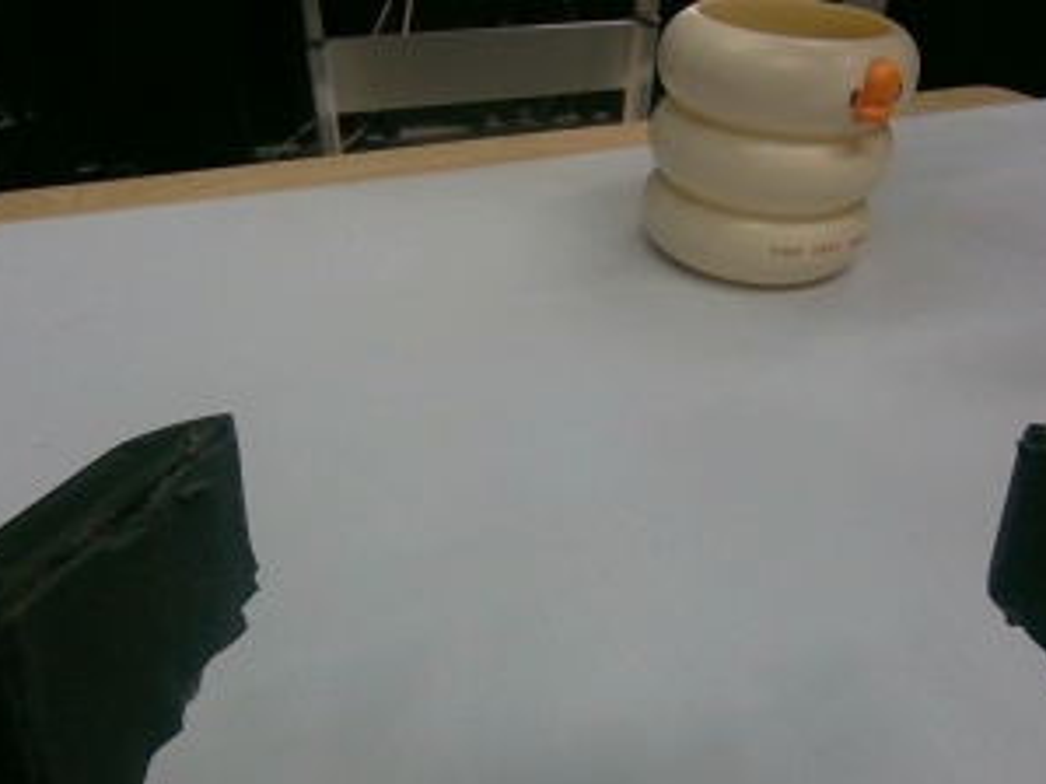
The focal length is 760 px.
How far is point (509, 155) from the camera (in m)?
0.491
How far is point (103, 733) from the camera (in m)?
0.062
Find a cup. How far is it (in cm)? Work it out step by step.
Location: (778, 145)
Edges: (652, 126), (892, 157)
Size in the image = sqrt((892 - 652)**2 + (157 - 126)**2) = 242 px
Real size ~ 9.7 cm
Distance = focal length * real size / size in the image = 760 * 9.7 / 242 = 30.5 cm
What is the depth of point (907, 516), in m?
0.228
